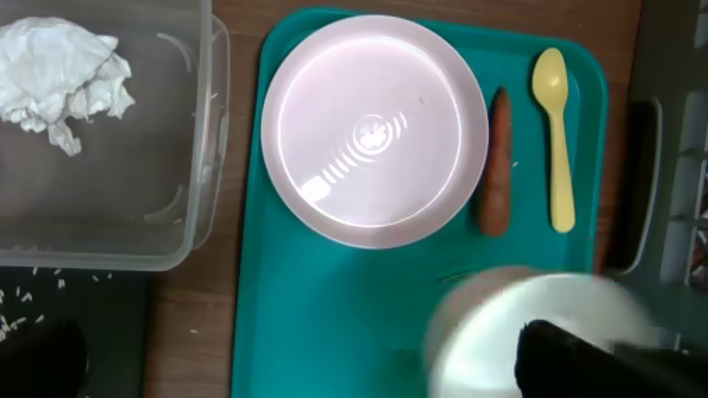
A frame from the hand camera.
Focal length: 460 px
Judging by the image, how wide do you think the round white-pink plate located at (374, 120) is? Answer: Somewhere near 18.8 cm.
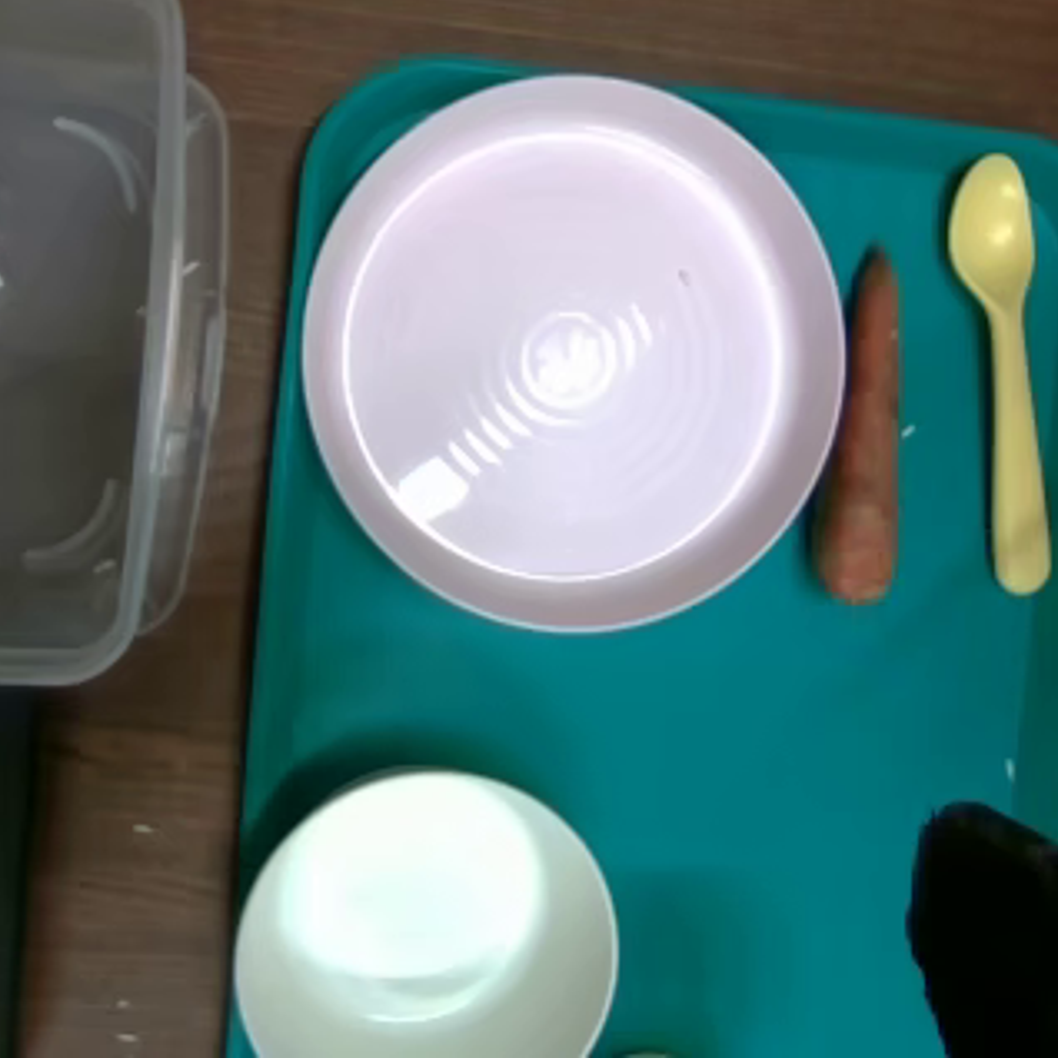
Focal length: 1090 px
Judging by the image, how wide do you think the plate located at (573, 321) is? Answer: Somewhere near 18.8 cm.
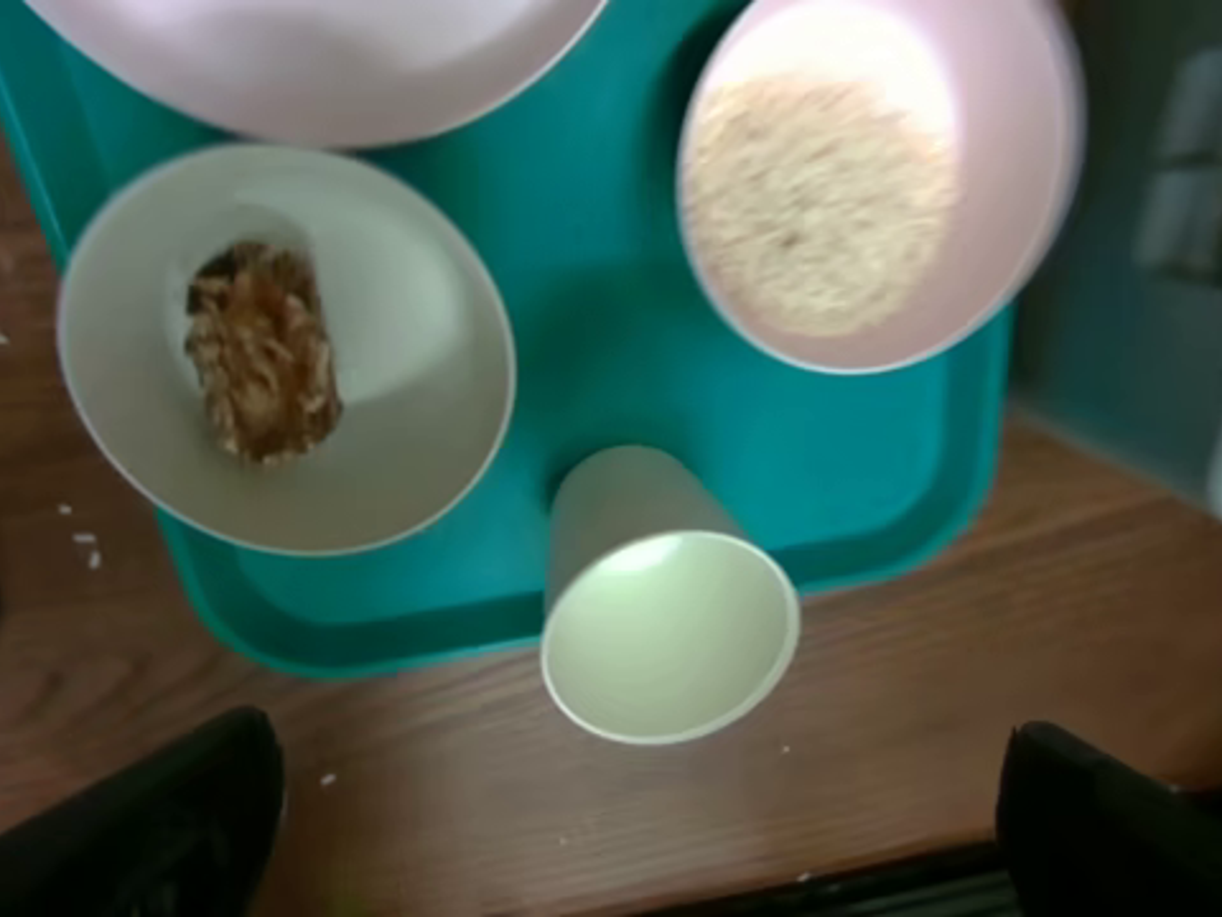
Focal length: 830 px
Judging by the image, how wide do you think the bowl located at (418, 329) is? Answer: Somewhere near 11.9 cm.
